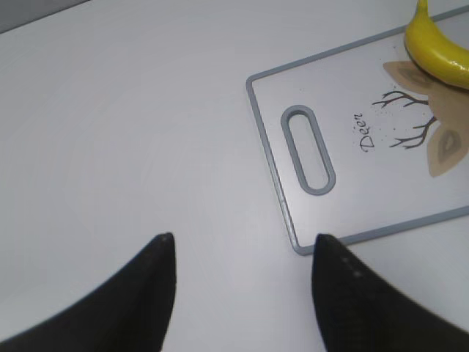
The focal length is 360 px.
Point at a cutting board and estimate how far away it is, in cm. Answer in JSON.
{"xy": [363, 133], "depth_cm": 40.3}
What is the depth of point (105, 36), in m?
0.515
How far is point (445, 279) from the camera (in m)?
0.358
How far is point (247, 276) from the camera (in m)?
0.394
